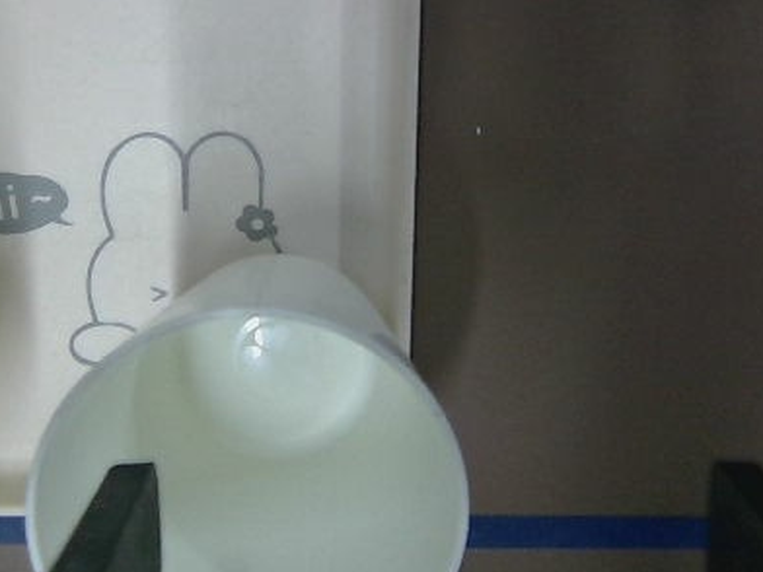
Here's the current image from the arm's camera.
**Question:** Give the along-axis distance from the fingertip plane to the tray at pixel (84,55). (Unit: millimeters) Answer in JSON.
**Answer:** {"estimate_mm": 77}

**Question:** The IKEA cup at pixel (296,436) — how far ahead of the fingertips along the approach axis, in millimeters? Answer in JSON.
**Answer:** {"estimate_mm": 80}

**Question:** Is the IKEA cup at pixel (296,436) further left than the gripper is? Answer in JSON.
**Answer:** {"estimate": true}

**Question:** how about the tray at pixel (84,55), up or down from the tool axis in the gripper cam? Answer in JSON.
**Answer:** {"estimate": "up"}

**Question:** sideways move needed to align with the tray at pixel (84,55), in millimeters? Answer in JSON. Positive means right.
**Answer:** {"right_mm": -86}

